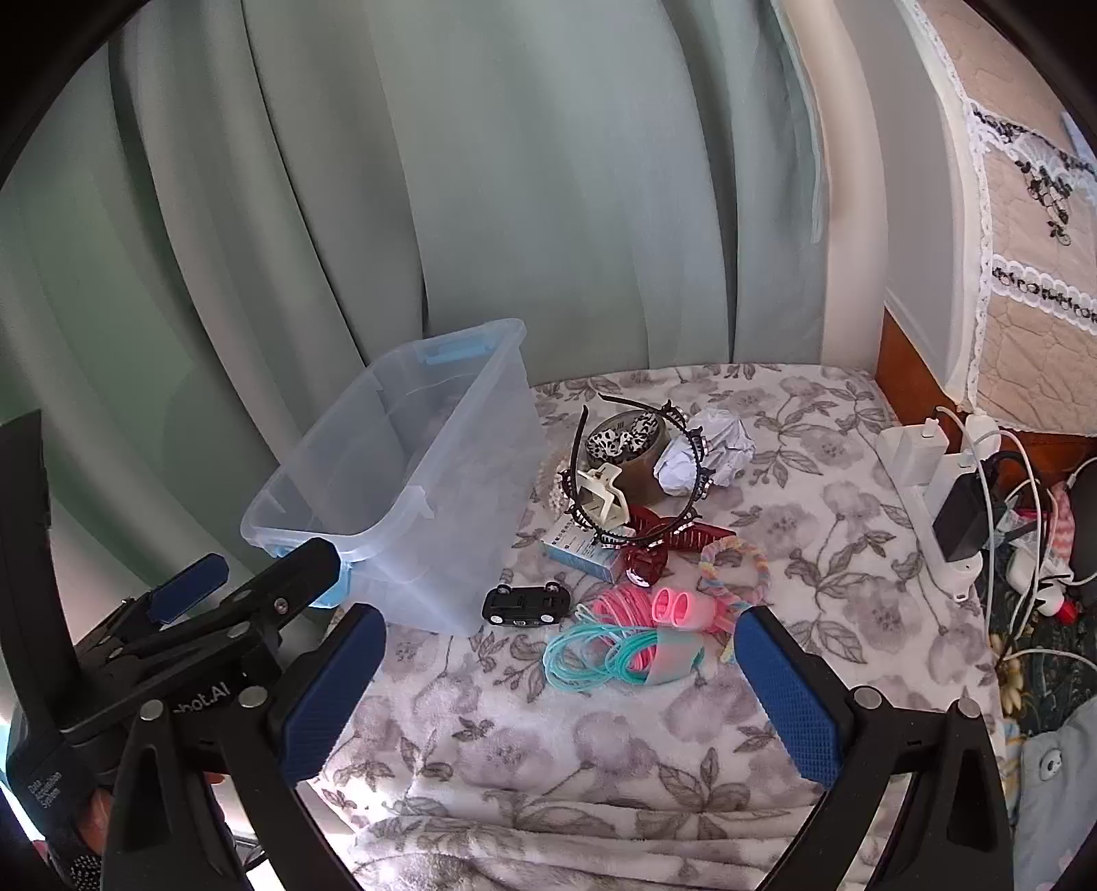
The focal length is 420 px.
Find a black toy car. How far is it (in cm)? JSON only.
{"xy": [526, 605], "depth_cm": 33.2}
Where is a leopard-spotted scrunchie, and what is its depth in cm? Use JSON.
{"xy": [621, 439], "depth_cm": 35.8}
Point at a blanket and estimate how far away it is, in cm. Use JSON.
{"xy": [590, 754], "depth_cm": 24.7}
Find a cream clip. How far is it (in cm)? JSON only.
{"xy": [604, 501], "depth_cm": 35.4}
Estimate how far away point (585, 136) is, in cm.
31.9
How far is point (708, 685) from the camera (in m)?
0.259
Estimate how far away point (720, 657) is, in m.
0.269
